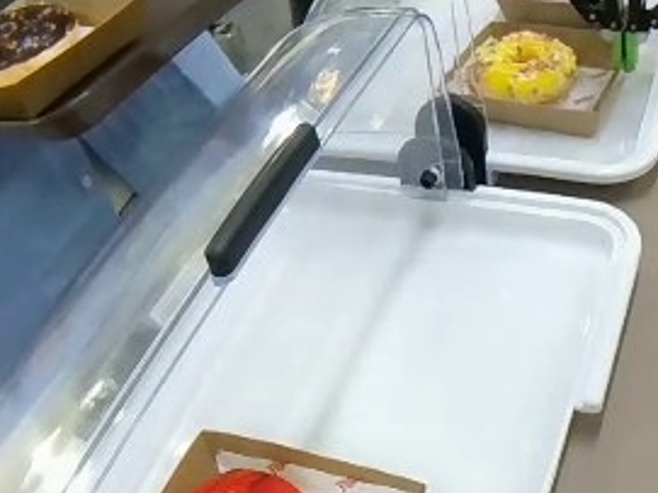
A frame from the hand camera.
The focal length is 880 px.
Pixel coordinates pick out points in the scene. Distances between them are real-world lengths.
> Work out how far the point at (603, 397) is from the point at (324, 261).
Best guess: 23.8 cm.
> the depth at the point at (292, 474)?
Around 47.8 cm.
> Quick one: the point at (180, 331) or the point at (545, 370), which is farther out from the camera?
It's the point at (545, 370).
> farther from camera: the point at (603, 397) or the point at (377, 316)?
I'd go with the point at (377, 316).
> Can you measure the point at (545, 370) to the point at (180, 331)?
Somewhere around 26.1 cm.
